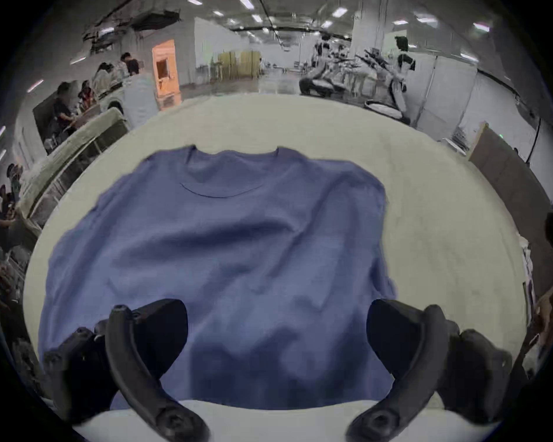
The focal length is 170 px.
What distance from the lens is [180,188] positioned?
16.3 cm

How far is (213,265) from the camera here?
0.129 m

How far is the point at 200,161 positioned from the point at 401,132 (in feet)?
2.292

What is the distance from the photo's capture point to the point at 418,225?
17.0cm

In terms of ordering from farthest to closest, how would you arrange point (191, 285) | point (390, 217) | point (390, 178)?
point (390, 178) → point (390, 217) → point (191, 285)

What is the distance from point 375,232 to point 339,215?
0.170 ft

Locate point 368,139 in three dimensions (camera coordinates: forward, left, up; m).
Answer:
(0.336, -0.224, 0.200)

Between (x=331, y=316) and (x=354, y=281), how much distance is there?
0.120 feet

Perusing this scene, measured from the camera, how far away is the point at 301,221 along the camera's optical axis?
155 mm

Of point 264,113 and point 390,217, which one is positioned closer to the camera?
point 390,217

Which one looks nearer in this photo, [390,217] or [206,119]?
[390,217]

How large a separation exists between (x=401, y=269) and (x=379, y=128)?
506 mm

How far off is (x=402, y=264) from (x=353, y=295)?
77mm

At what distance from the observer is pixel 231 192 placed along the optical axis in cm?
17.9

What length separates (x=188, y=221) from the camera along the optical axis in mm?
148

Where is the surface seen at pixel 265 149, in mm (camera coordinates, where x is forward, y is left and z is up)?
(262, 18, 120)

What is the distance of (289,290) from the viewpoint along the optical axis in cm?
11.8

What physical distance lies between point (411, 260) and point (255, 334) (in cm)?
17.0

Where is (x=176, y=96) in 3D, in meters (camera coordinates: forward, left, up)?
(3.528, 3.060, 3.817)

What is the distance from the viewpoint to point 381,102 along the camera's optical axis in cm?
170.3

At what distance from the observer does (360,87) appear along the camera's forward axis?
8.193 feet

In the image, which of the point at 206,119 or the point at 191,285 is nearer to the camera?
the point at 191,285

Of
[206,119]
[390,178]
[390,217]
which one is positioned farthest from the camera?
[206,119]
